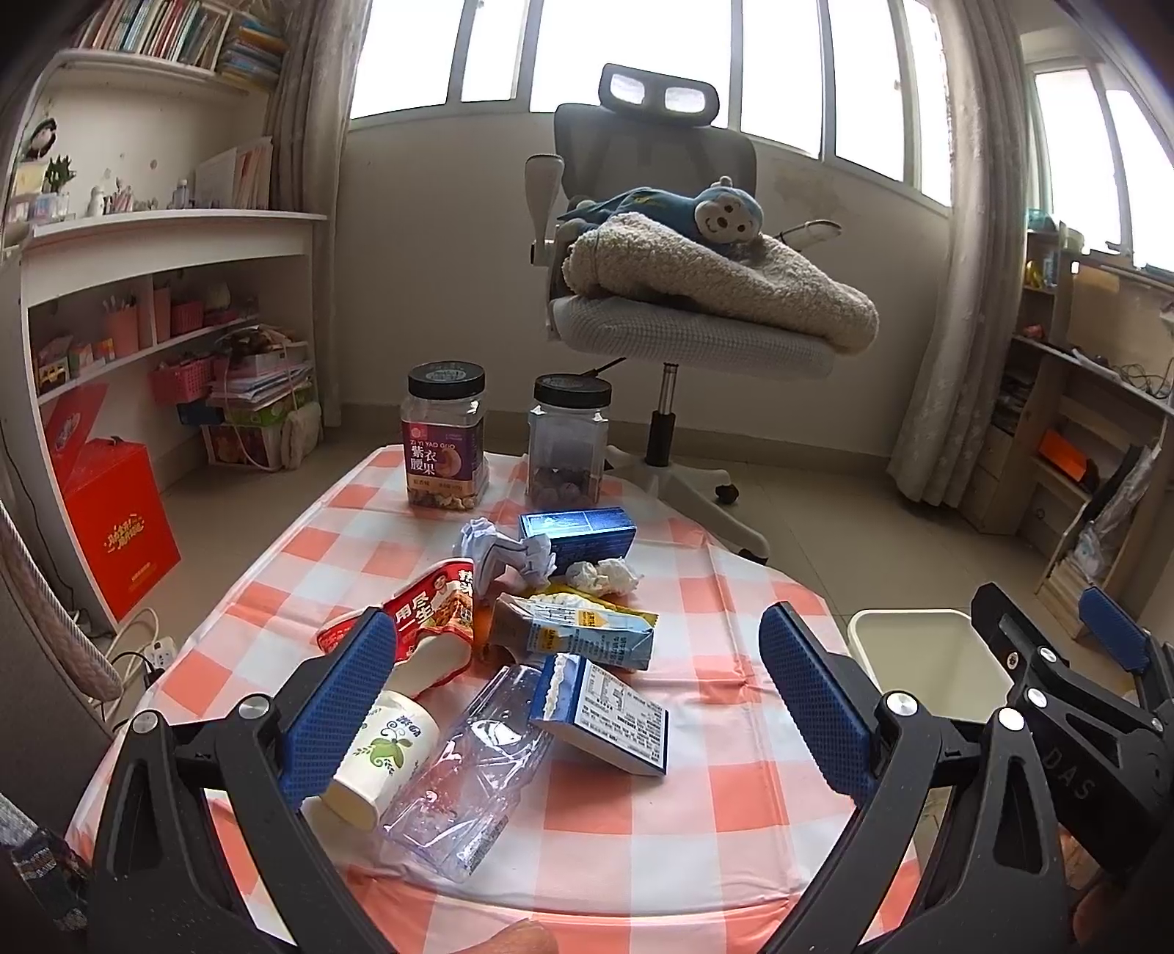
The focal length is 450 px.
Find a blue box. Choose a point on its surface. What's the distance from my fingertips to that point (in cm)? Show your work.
Where the fingertips would meet: pixel (577, 603), depth ≈ 13.1 cm
Blue box: pixel (580, 533), depth ≈ 43.0 cm
Ahead = object depth - fingertip depth = 43.0 - 13.1 = 29.9 cm
Right of the fingertips ≈ 0.2 cm
Down from the fingertips ≈ 1.0 cm
Straight-line distance = √(ahead² + right² + down²) = √(29.9² + 0.2² + 1.0²) = 29.9 cm
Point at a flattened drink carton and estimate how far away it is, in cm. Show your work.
Pixel: (580, 632)
Opposite edges: (493, 624), (653, 641)
Apparent size = √((653 - 493)² + (641 - 624)²) = 161 px
Real size ≈ 11.5 cm
Distance from the camera = focal length · real size / apparent size = 450 · 11.5 / 161 = 32.1 cm
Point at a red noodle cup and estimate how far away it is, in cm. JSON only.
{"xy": [425, 624], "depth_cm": 30.9}
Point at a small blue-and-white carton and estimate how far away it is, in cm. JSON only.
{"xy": [609, 716], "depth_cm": 26.4}
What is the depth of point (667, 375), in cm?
88.1
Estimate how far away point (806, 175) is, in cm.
104.0
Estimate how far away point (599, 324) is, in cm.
57.2
